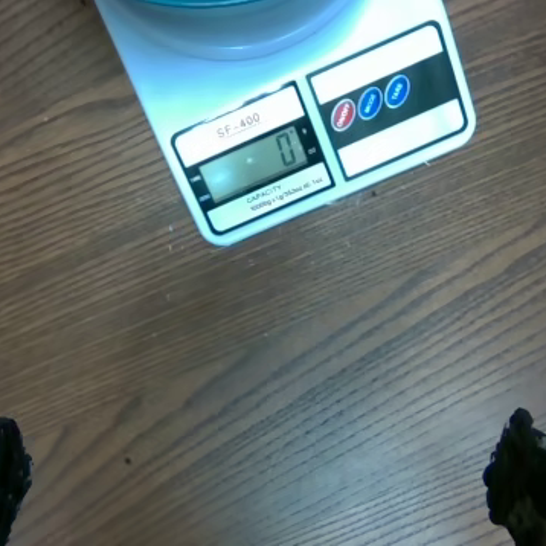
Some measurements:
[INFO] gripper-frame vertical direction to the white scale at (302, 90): up
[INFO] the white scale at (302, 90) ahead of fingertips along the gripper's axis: 7.3 inches
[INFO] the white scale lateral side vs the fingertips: right
